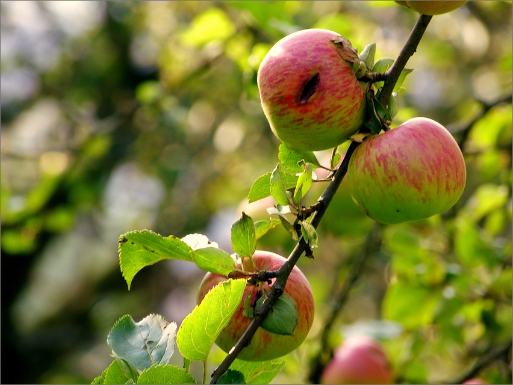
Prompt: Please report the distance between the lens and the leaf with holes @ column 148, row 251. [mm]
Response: 484 millimeters

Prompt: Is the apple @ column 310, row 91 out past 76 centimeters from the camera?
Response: no

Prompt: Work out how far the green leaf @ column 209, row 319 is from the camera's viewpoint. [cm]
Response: 46 centimeters

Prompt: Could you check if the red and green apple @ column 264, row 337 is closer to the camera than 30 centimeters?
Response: no

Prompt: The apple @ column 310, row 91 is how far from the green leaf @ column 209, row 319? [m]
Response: 0.15 meters

